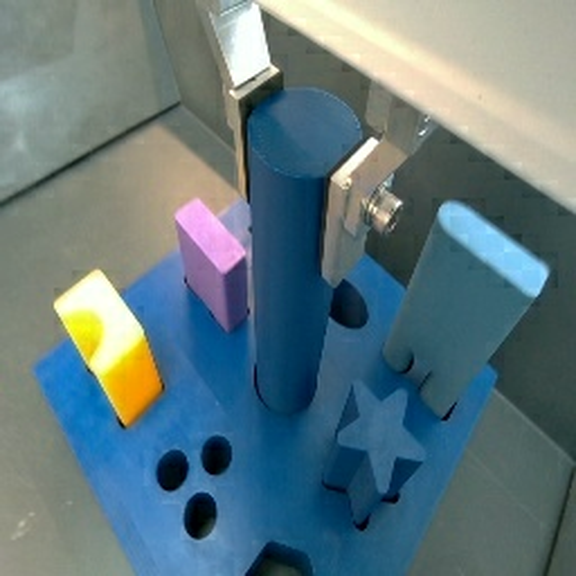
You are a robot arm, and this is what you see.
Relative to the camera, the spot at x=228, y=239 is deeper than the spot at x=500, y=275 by 7 cm.
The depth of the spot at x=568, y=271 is 24 cm.
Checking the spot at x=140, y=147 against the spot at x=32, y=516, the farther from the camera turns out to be the spot at x=140, y=147.
